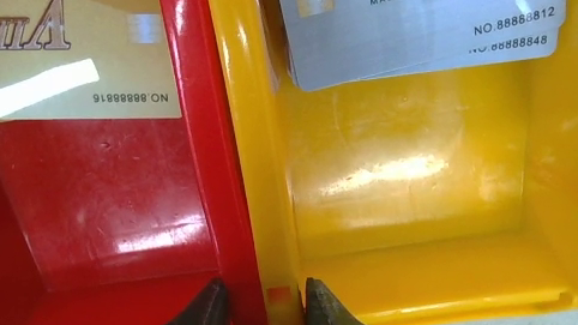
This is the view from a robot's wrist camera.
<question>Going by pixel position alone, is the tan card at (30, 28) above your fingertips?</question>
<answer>Yes.</answer>
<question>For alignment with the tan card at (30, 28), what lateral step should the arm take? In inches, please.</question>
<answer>2.9 in left.</answer>
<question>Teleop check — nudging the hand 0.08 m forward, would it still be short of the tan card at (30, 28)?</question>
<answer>No.</answer>
